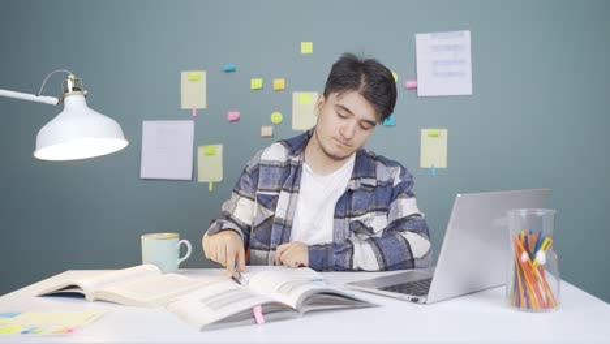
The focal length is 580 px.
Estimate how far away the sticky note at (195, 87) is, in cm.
246.1
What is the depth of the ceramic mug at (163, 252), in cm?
128.7
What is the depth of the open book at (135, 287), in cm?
109.9
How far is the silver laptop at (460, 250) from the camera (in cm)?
105.3
